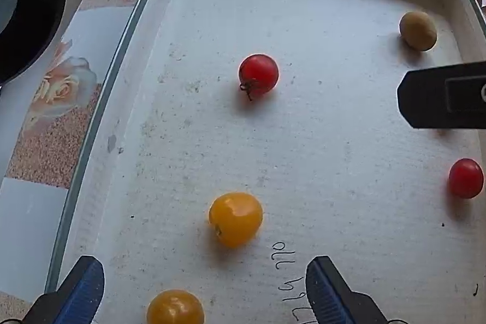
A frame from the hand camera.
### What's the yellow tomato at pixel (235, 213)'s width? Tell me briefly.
Something like 2.1 cm.

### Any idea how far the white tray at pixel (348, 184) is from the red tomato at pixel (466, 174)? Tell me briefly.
It comes to 6.4 cm.

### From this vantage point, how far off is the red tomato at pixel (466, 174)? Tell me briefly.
Around 12.8 cm.

